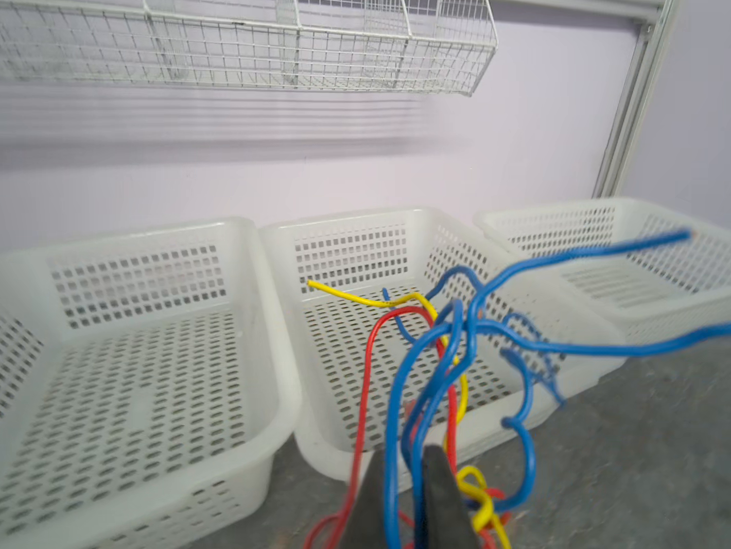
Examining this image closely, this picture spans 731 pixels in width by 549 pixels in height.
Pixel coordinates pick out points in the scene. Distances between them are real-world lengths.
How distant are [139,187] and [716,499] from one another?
27.06 inches

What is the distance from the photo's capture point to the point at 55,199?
47.3 cm

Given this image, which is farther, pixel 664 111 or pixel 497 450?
pixel 664 111

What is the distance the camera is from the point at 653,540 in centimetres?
23.7

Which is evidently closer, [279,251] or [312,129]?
[279,251]

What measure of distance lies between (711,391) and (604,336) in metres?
0.209

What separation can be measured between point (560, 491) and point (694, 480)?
4.78 inches

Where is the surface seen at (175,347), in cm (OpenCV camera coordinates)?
(-21.0, 7.6, 41.6)

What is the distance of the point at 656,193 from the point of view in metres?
0.628

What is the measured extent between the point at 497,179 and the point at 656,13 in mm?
369

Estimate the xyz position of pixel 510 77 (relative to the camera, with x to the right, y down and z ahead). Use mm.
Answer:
(250, -313, 565)

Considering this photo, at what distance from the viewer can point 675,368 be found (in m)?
0.374

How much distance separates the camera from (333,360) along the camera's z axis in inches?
15.48

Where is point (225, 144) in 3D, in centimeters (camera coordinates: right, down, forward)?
(-18.9, -16.7, 49.9)

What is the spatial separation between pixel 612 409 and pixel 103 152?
64.9cm

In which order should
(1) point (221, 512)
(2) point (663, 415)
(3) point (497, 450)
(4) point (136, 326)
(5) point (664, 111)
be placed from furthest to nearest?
(5) point (664, 111) → (4) point (136, 326) → (2) point (663, 415) → (3) point (497, 450) → (1) point (221, 512)

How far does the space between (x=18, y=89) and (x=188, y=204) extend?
0.188 m

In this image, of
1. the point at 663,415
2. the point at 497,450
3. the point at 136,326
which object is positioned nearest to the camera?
the point at 497,450

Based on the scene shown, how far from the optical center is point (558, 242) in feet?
1.785

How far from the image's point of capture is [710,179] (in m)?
0.541

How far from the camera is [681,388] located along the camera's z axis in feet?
1.146

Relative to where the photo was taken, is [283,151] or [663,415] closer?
[663,415]

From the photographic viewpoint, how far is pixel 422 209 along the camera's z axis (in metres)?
0.511
